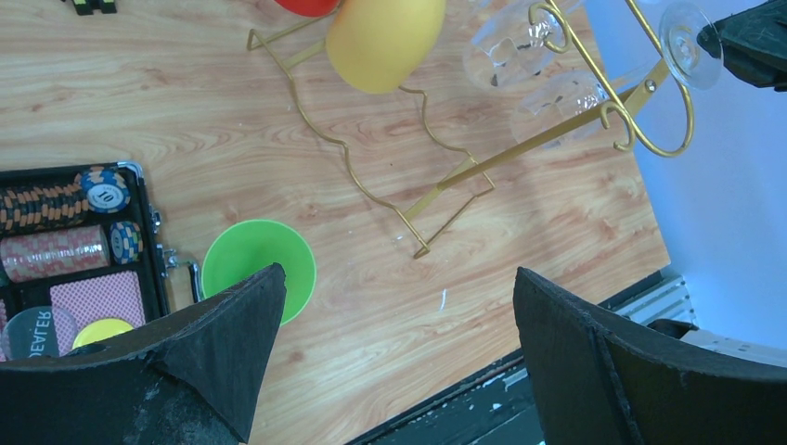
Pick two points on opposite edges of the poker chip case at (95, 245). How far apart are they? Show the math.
True span ≈ 14.1 cm
Edges: (90, 165), (100, 318)
Apparent span = √((100 - 90)² + (318 - 165)²) = 153 px
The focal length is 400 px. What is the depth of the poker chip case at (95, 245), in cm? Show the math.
Distance = focal length × true span / apparent span = 400 × 14.1 / 153 = 36.9 cm
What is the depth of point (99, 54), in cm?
42.0
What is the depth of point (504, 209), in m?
0.636
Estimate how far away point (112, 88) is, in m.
0.420
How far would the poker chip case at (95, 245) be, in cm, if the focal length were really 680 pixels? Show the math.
Distance = focal length × true span / apparent span = 680 × 14.1 / 153 = 62.7 cm
